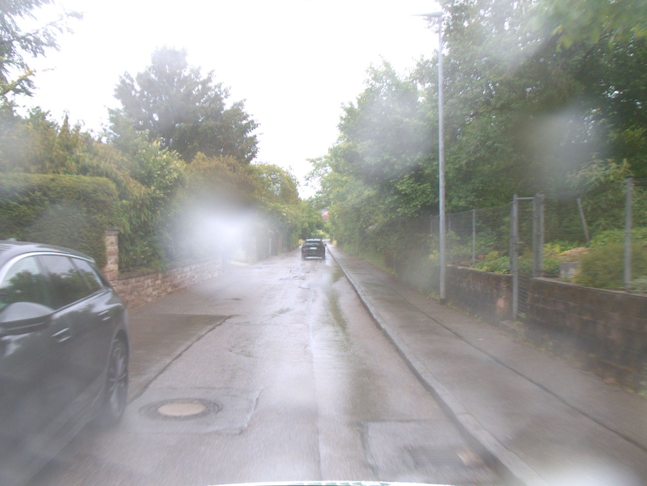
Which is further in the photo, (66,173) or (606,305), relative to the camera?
(66,173)

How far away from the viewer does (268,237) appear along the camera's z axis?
1942 inches

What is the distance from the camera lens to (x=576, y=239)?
1352cm

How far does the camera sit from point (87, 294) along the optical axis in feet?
16.5

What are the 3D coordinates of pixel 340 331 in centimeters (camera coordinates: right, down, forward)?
(29, 146, 1130)

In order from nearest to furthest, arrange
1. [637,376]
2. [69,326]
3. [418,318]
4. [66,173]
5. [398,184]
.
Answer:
[69,326]
[637,376]
[418,318]
[66,173]
[398,184]

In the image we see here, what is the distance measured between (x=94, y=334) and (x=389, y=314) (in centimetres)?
875

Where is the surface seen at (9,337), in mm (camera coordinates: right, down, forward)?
(-1646, 470, 3386)

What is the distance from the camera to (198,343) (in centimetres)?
993

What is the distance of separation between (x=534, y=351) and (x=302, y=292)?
39.3 feet

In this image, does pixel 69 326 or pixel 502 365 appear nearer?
pixel 69 326

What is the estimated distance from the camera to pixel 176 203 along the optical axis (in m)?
16.6

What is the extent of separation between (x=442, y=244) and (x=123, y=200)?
7.93m

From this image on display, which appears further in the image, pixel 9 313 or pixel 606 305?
pixel 606 305

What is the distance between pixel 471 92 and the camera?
1841cm

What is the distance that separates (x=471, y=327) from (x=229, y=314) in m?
5.36

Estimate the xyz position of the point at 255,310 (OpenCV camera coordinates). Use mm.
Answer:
(-1535, 1438, 14707)

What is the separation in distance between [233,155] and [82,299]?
70.3ft

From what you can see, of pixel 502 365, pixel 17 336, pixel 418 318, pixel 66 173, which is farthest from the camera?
pixel 66 173

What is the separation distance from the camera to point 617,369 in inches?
257

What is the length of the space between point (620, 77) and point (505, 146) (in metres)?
3.44

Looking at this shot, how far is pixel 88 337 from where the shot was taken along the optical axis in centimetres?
448

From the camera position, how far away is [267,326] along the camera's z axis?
40.1 feet
